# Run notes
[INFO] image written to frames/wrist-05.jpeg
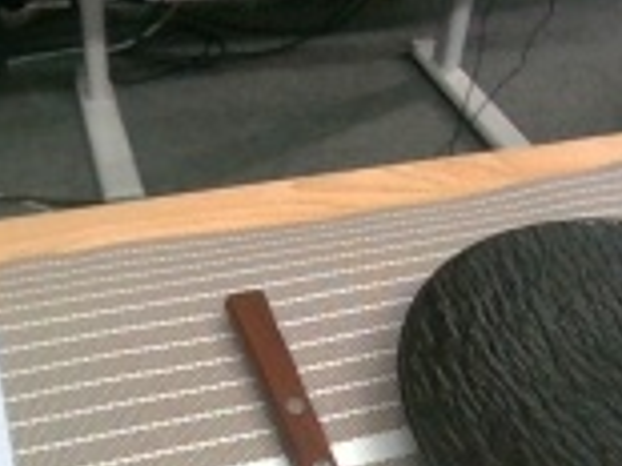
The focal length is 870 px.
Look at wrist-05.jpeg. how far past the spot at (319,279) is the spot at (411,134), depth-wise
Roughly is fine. 143 centimeters
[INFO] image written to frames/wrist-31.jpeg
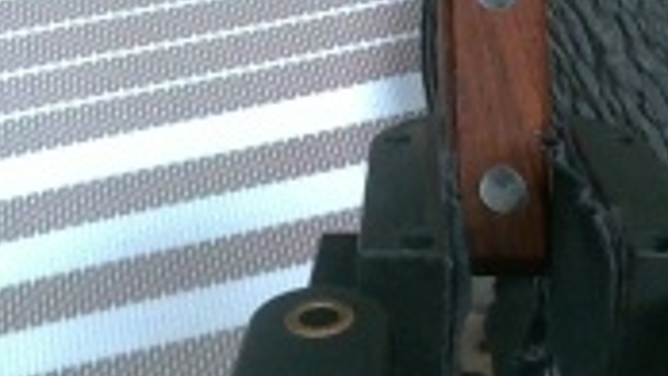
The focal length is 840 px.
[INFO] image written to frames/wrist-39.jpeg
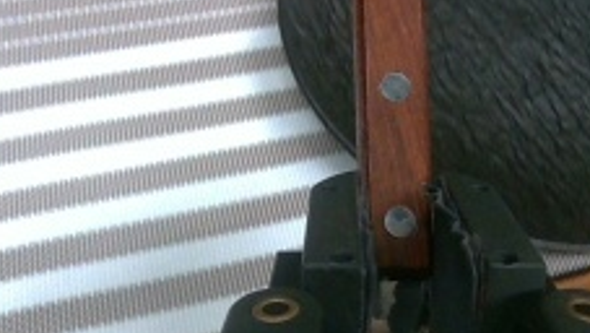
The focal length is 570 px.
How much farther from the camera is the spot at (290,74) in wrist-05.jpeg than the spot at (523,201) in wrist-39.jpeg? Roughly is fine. 179 centimeters
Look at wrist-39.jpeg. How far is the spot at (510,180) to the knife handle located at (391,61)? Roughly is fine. 12 centimeters
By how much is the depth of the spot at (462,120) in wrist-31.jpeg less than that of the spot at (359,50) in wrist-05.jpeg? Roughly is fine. 201 centimeters
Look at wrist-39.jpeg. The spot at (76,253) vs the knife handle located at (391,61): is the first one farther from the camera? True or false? true
